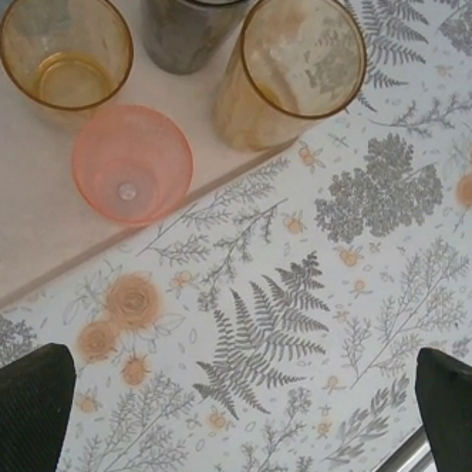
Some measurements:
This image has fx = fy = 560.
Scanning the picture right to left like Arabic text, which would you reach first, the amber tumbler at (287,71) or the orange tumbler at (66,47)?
the amber tumbler
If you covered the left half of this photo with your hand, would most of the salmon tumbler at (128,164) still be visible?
no
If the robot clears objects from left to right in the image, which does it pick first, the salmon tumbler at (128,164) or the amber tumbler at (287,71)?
the salmon tumbler
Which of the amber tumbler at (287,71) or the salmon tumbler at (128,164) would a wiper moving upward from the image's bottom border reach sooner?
the salmon tumbler
